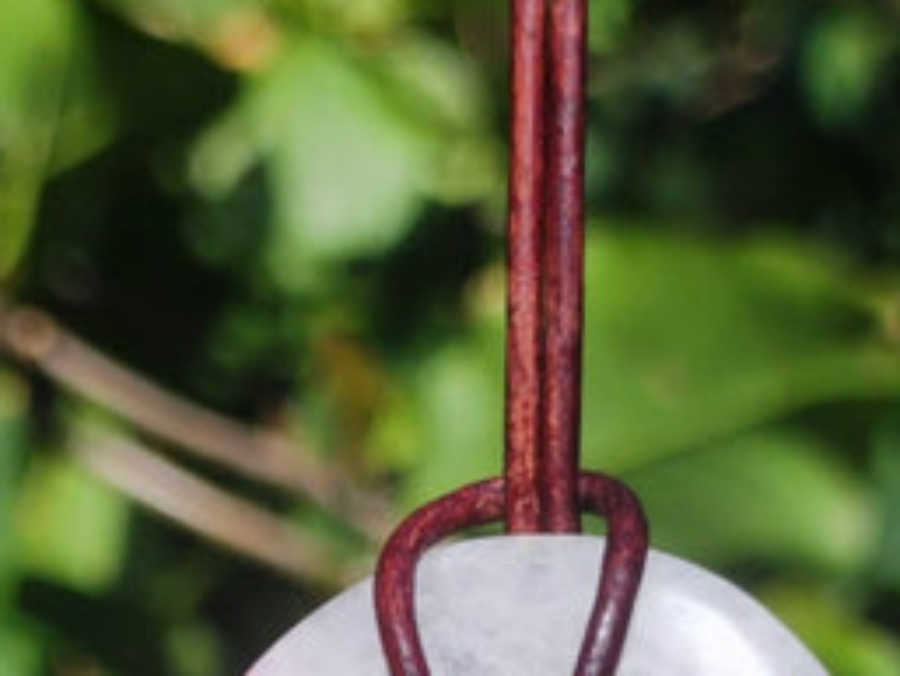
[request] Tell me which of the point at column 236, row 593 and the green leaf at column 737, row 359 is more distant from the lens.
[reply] point at column 236, row 593
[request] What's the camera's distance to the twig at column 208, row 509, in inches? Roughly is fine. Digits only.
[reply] 14
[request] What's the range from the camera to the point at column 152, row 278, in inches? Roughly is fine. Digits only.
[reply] 15
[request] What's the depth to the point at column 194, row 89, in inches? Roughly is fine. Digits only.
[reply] 13
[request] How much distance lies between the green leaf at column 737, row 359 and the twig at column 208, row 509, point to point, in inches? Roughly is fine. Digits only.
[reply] 2
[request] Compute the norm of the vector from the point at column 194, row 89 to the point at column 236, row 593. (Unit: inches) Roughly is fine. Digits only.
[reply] 2
